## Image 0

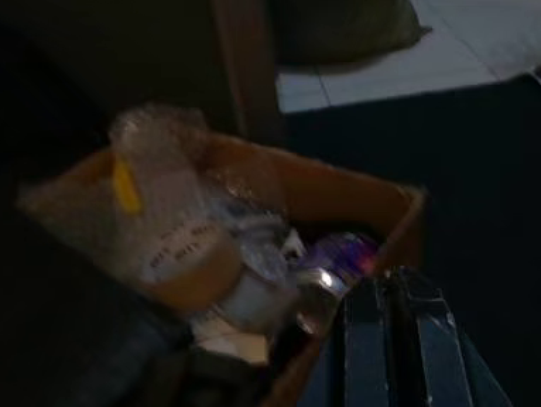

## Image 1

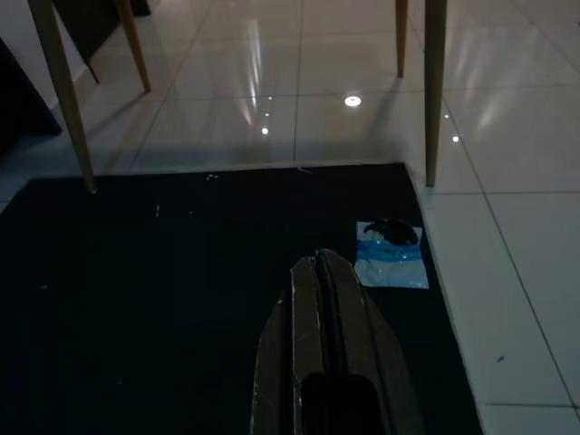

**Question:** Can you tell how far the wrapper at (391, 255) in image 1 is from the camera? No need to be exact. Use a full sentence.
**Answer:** The picture puts the wrapper at (391, 255) in image 1 at a depth of 907 mm.

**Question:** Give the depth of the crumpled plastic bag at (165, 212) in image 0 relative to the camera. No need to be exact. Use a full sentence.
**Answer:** The distance from the camera to the crumpled plastic bag at (165, 212) in image 0 is 547 mm.

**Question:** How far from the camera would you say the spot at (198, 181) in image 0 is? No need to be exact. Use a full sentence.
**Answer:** From where the picture was taken, the spot at (198, 181) in image 0 is about 585 mm away.

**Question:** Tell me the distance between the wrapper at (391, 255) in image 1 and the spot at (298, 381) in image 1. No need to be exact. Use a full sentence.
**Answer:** The actual distance between the wrapper at (391, 255) in image 1 and the spot at (298, 381) in image 1 is close to 877 mm.

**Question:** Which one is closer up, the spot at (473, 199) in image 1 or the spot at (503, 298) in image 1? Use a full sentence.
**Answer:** Between the spot at (503, 298) in image 1 and the spot at (473, 199) in image 1, the nearer to the camera turns out to be the spot at (503, 298) in image 1.

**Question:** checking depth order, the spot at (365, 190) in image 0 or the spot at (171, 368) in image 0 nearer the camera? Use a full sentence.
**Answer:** Comparing how far the spot at (365, 190) in image 0 and the spot at (171, 368) in image 0 are from the camera, the nearer is the spot at (171, 368) in image 0.

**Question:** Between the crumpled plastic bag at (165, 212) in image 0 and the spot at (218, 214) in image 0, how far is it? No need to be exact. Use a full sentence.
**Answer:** The Euclidean distance from the spot at (218, 214) in image 0 to the crumpled plastic bag at (165, 212) in image 0 measures 49 mm.

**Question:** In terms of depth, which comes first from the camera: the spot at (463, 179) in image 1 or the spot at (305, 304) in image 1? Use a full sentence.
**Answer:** Of the two, the spot at (463, 179) in image 1 and the spot at (305, 304) in image 1, the one nearest the camera is the spot at (305, 304) in image 1.

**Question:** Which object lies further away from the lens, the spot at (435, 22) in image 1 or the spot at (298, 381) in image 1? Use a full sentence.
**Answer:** Between the spot at (298, 381) in image 1 and the spot at (435, 22) in image 1, the one that lies farther from the camera is the spot at (435, 22) in image 1.

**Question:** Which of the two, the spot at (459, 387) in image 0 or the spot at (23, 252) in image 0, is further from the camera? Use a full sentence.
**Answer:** Comparing the spot at (459, 387) in image 0 with the spot at (23, 252) in image 0, the object at greater depth is the spot at (23, 252) in image 0.

